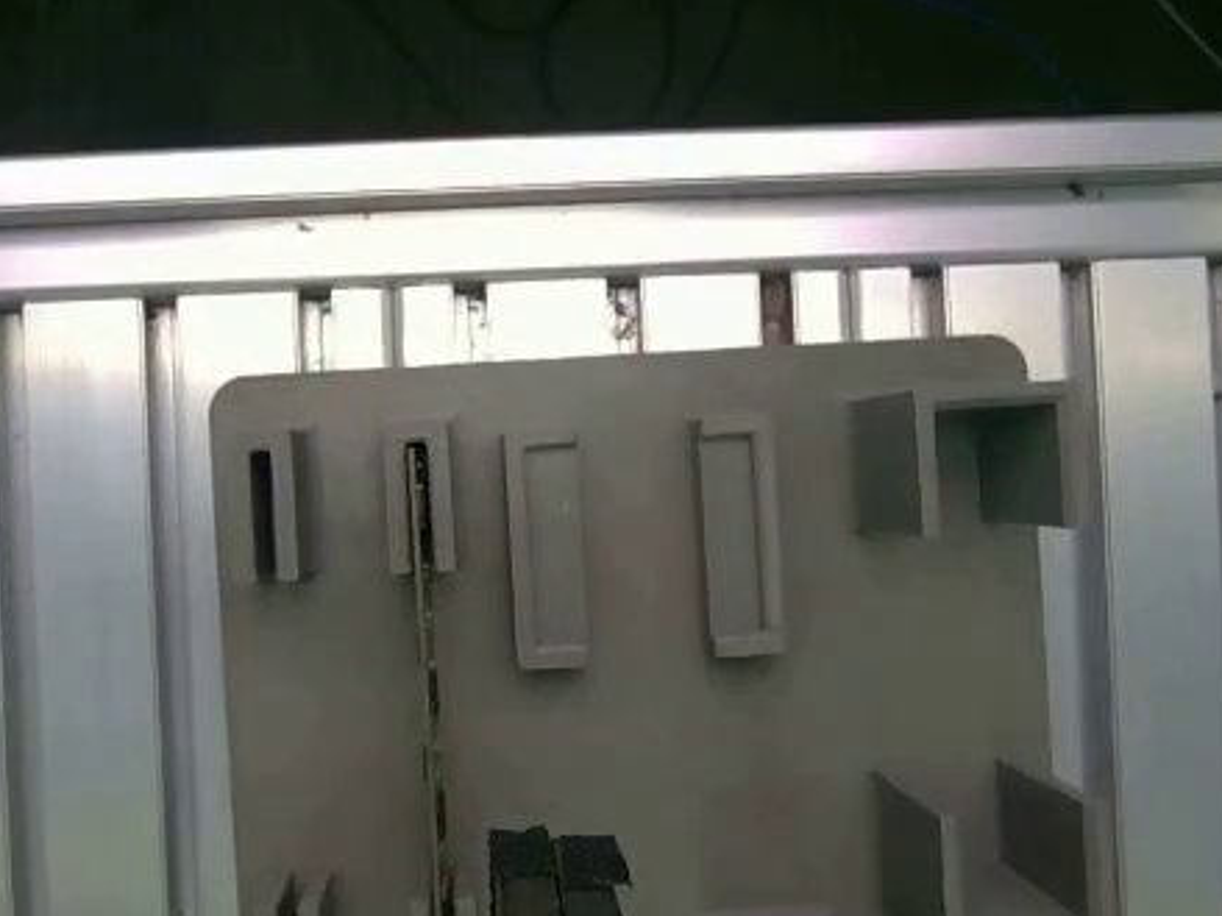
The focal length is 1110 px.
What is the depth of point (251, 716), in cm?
27.5
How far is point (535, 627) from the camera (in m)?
0.266
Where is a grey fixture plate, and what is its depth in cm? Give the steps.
Location: (708, 705)
Edge pixels: (231, 724), (1045, 678)
Apparent size = √((1045 - 231)² + (724 - 678)²) = 815 px
Actual size ≈ 20.6 cm
Distance = focal length × actual size / apparent size = 1110 × 20.6 / 815 = 28.1 cm
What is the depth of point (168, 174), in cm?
28.3
